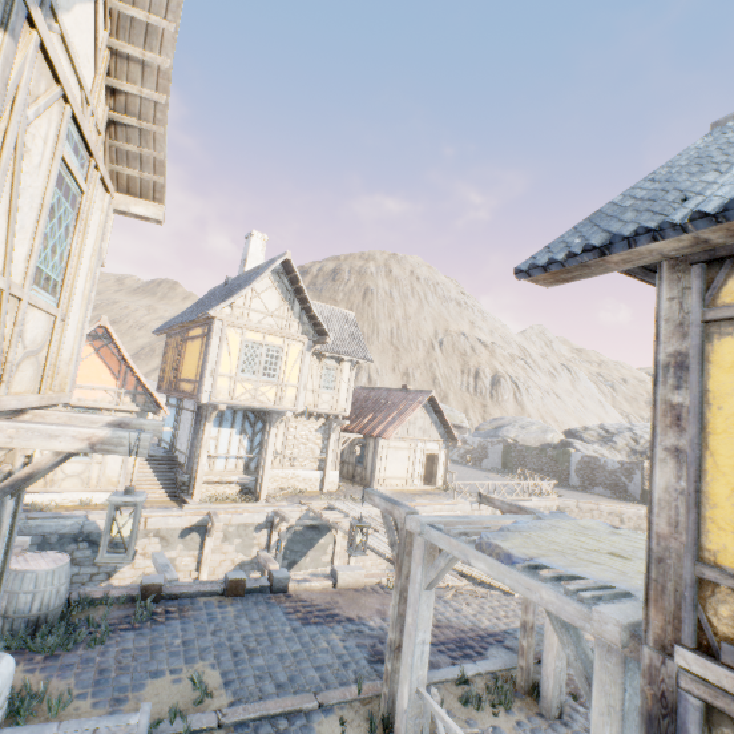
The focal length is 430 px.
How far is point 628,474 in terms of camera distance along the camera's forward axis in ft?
110

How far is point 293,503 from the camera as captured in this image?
18.7 m

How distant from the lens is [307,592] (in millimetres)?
10185

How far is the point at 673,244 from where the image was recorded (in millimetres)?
2996

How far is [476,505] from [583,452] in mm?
19900

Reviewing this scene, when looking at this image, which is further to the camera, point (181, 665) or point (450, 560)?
point (181, 665)

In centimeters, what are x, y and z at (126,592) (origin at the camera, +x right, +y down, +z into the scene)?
(-482, 451, 865)

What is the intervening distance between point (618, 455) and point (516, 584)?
139ft

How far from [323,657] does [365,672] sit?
78 cm

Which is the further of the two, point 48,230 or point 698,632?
point 48,230

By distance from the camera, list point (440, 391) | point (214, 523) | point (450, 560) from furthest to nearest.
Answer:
1. point (440, 391)
2. point (214, 523)
3. point (450, 560)

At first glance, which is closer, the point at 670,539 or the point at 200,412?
the point at 670,539

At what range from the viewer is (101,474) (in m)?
15.1

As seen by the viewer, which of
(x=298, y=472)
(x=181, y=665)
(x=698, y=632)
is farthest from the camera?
(x=298, y=472)

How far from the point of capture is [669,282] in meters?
3.39

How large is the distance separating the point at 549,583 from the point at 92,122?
24.4 feet

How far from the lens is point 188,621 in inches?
325

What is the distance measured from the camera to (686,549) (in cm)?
301

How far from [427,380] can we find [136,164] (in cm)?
7049

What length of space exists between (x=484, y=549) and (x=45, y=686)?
6154 mm

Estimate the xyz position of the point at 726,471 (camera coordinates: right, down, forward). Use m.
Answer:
(2.42, 0.70, 2.89)

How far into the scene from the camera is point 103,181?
539cm

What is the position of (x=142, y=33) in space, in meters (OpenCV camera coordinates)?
(-2.89, -4.29, 5.35)
